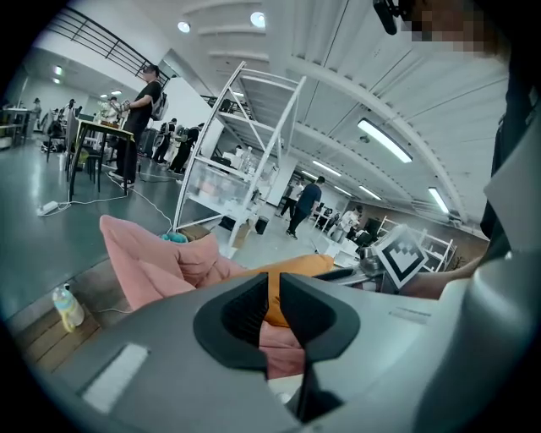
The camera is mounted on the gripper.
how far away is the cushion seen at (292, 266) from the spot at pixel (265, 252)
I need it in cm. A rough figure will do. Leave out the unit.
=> 168
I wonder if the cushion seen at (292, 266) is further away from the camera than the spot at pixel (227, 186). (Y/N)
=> N
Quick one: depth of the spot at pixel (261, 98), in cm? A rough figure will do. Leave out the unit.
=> 108
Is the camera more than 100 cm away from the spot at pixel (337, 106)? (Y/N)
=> Y
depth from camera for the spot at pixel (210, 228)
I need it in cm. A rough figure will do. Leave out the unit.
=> 159
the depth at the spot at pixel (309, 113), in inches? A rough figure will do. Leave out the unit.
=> 96
